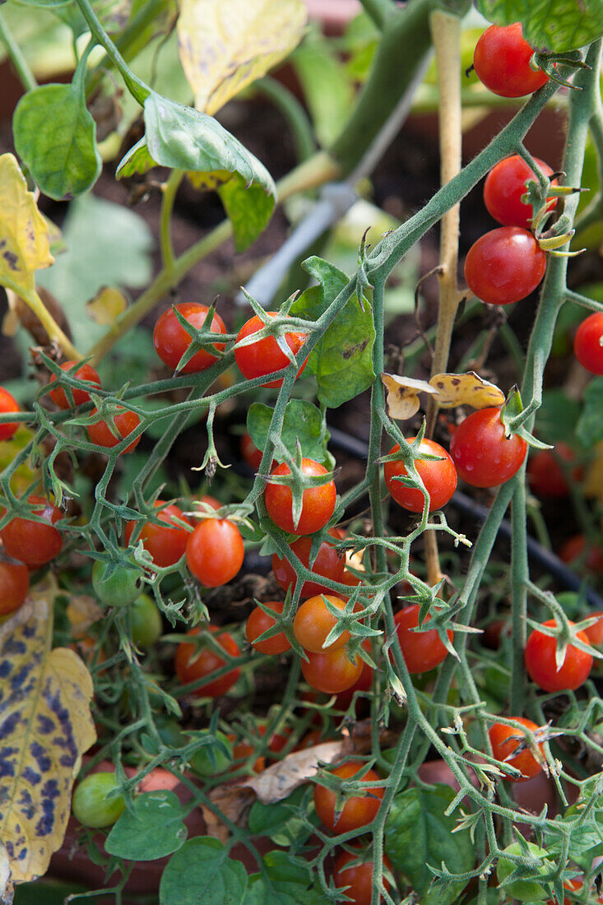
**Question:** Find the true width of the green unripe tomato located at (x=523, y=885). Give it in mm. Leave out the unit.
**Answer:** 19

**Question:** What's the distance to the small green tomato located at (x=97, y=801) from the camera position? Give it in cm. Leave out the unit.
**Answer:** 39.0

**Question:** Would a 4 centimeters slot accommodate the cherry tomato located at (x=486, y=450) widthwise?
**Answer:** Yes

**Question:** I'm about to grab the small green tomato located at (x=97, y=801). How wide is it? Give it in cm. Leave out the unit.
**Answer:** 1.9

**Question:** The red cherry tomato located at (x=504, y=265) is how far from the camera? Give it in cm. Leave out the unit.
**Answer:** 34.8

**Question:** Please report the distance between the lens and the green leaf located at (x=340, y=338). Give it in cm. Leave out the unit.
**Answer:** 33.1

